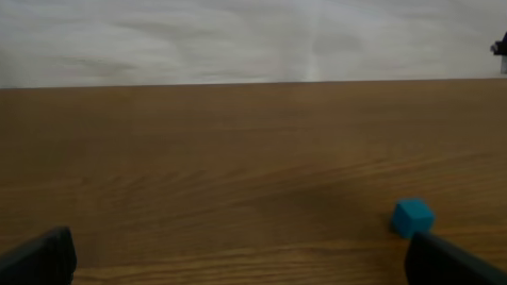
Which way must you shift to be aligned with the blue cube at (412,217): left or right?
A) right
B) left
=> A
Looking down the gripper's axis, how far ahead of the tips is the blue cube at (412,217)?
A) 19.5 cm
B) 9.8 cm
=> A
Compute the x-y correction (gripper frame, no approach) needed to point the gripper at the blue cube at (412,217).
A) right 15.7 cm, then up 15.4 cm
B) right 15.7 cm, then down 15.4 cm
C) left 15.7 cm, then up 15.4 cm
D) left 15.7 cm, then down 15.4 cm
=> B
